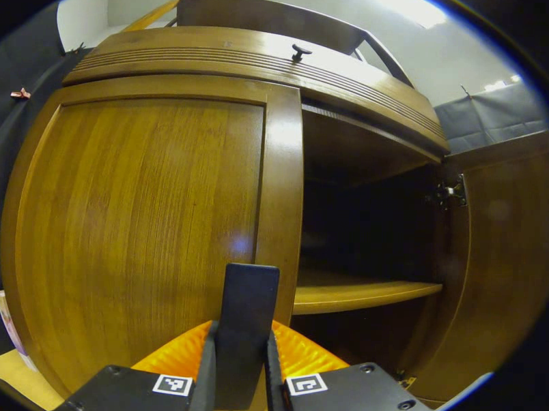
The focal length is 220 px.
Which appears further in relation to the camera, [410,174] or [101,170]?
[410,174]

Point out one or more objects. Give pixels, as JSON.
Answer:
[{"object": "small knob", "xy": [300, 52]}, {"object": "wooden shelf", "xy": [362, 296]}]

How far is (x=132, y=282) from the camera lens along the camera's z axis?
14.2 cm

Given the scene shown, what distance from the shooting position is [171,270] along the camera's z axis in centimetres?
15.1

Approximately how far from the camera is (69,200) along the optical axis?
0.448ft

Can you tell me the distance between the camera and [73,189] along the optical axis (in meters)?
0.139

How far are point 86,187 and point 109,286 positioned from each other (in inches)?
4.14

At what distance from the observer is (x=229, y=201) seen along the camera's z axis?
0.562 ft

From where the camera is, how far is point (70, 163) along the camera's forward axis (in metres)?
0.141

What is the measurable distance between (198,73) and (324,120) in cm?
15.1

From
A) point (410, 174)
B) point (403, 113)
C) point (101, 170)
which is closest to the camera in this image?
point (101, 170)

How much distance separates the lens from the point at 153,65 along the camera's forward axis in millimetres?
170

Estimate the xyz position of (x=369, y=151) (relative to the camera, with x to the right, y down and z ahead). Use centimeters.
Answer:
(14.3, -9.1, 29.7)

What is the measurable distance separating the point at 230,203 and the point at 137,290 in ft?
0.377

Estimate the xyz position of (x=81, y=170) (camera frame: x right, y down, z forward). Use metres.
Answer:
(-0.178, -0.042, 0.144)

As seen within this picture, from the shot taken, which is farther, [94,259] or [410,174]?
[410,174]

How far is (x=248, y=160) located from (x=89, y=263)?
7.01 inches

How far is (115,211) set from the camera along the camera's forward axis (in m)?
0.148
